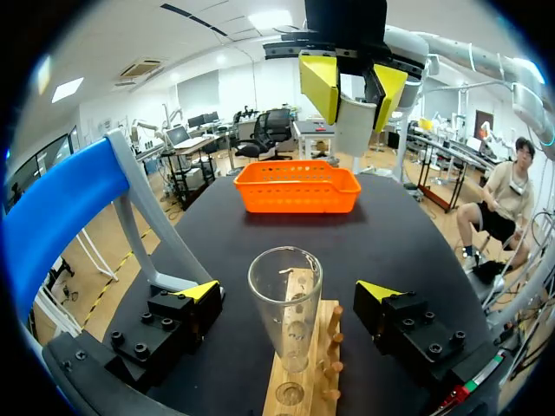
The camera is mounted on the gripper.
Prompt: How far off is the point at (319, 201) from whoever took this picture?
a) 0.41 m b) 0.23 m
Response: a

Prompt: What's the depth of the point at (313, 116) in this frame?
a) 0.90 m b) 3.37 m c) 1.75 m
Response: b

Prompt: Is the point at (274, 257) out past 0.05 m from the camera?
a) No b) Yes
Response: b

